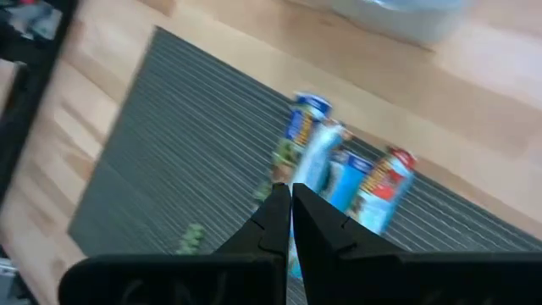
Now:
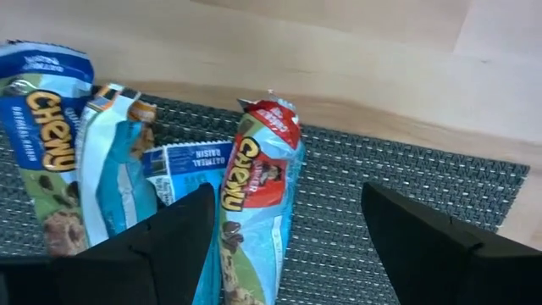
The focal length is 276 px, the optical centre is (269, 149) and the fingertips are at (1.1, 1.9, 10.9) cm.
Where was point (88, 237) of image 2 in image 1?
[294, 179]
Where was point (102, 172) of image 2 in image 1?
[317, 152]
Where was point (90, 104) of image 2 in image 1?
[324, 124]
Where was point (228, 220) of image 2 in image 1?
[360, 195]
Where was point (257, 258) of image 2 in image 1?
[369, 223]
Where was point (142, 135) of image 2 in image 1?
[338, 144]
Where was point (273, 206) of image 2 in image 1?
[386, 200]
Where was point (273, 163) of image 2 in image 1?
[394, 178]
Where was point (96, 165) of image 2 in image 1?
[316, 148]
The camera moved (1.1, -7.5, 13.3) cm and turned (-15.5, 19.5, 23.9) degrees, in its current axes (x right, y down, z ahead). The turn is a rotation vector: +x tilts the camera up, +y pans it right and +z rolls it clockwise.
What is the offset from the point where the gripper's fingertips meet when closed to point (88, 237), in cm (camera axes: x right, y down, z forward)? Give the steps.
In image 1: (294, 179)
Lens distortion: small
Without the rotation = (294, 179) rotated by (15.5, -19.5, -23.9) degrees = (195, 112)
Parallax in y = 112 - 237 = -125 px
Pixels from centre = 112 - 149 = -37 px
Depth = (focal length * move down - pixels from centre * move ahead) / parallax = (276 * (-7.5) - (-37) * 13.3) / (-125) = (-2070 - (-492.1)) / (-125) = -1577.9 / (-125) = 12.6 cm
Right of the camera: about -8.4 cm
Down from the camera: about 4.1 cm
From the fingertips = (right, down, depth) - fingertips = (-8.4, 4.1, 12.6) - (1.1, 1.9, 10.9) = (-9.5, 2.2, 1.7) cm
Between the fingers? no
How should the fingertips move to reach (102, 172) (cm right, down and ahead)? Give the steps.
In image 1: (317, 152)
Lens distortion: small
Without the rotation = (317, 152) rotated by (15.5, -19.5, -23.9) degrees = (205, 76)
Parallax in x = 205 - 102 = 103 px
Pixels from centre = 205 - 269 = -64 px
Depth = (focal length * move right - pixels from centre * move ahead) / parallax = (276 * 1.1 - (-64) * 13.3) / 103 = (303.6 - (-851.2)) / 103 = 1154.8 / 103 = 11.2 cm
Right of the camera = (x - centre x) * depth / focal length = (102 - 269) * 11.2 / 276 = -6.8 cm
Down from the camera = (y - centre y) * depth / focal length = (172 - 149) * 11.2 / 276 = 0.9 cm
From the fingertips = (right, down, depth) - fingertips = (-6.8, 0.9, 11.2) - (1.1, 1.9, 10.9) = (-7.9, -1.0, 0.3) cm
Between the fingers? no
